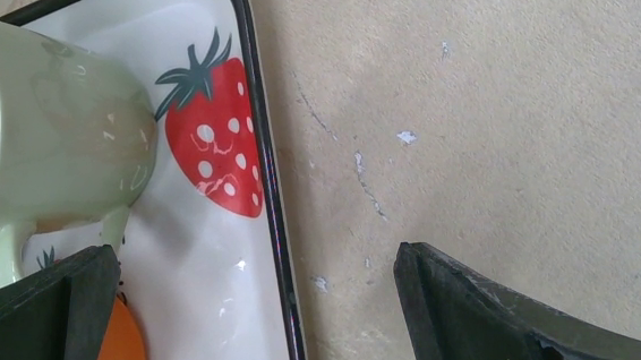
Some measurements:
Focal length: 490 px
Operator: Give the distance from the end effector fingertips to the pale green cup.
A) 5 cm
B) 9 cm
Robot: B
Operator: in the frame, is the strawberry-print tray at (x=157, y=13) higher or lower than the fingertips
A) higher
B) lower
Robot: A
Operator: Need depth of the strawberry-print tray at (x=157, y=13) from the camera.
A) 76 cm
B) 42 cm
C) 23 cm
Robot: C
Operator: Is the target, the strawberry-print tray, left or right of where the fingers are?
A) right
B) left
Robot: B
